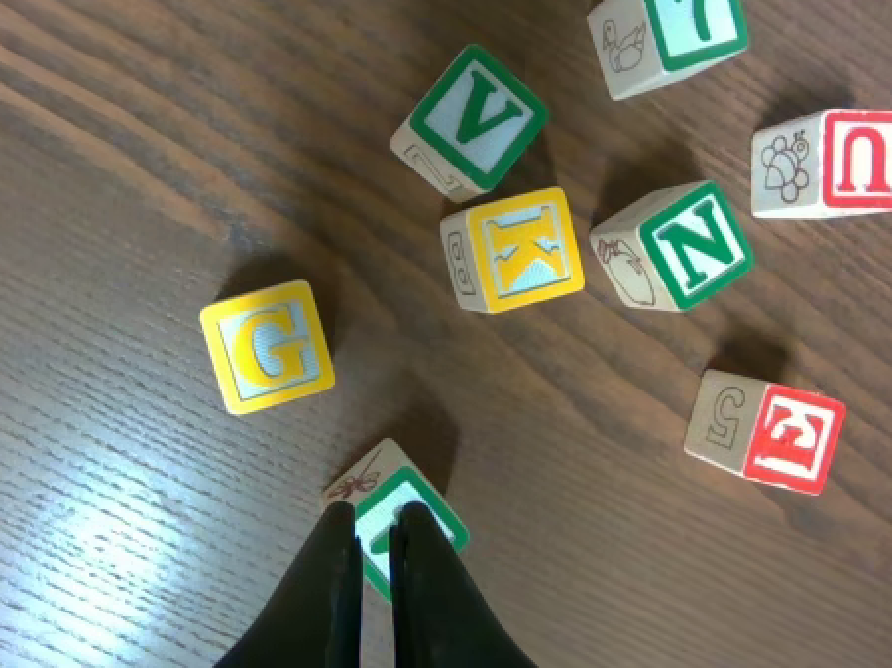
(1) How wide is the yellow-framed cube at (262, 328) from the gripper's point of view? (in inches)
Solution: 1.2 inches
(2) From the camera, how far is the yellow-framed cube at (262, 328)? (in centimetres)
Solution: 17.0 centimetres
